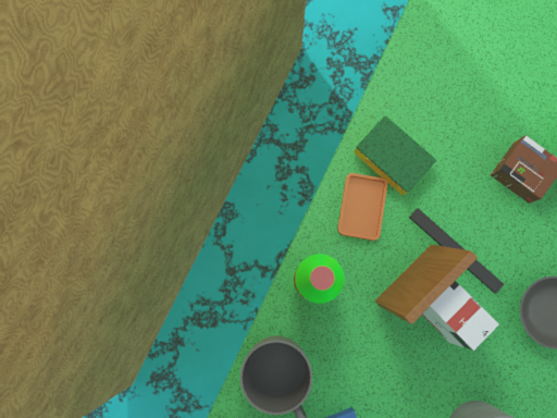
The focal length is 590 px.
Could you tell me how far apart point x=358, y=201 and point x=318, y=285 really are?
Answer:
0.215 m
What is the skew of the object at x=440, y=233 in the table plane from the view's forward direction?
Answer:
46 degrees
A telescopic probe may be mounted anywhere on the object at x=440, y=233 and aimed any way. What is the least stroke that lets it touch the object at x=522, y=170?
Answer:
0.116 m
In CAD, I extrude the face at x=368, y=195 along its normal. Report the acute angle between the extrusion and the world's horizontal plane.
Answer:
90 degrees
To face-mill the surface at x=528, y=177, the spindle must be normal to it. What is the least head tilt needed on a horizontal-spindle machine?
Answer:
90 degrees
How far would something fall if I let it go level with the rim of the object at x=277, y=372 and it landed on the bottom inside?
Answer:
0.099 m
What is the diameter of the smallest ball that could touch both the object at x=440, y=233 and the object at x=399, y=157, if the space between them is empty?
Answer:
0.028 m
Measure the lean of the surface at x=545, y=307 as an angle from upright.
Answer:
90 degrees
